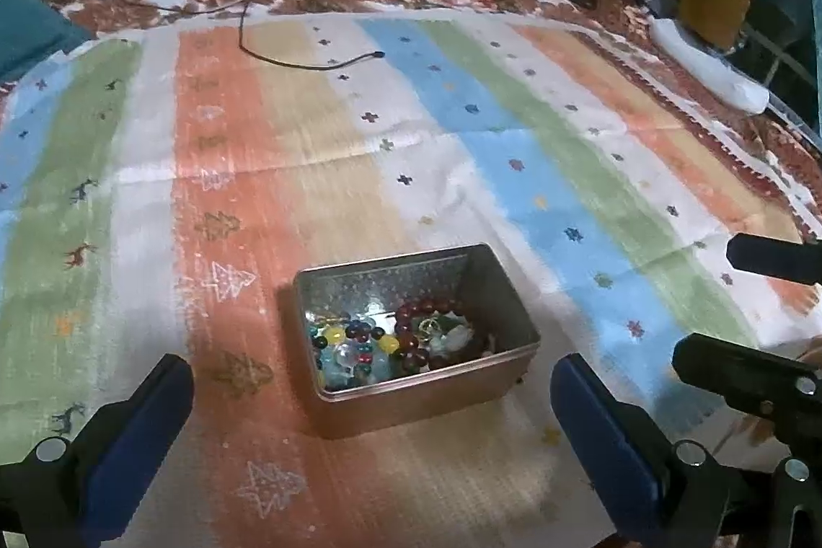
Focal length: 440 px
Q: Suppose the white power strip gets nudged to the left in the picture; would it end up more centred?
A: yes
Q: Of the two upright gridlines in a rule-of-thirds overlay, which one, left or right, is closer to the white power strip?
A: right
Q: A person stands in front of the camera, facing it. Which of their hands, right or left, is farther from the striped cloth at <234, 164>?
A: left
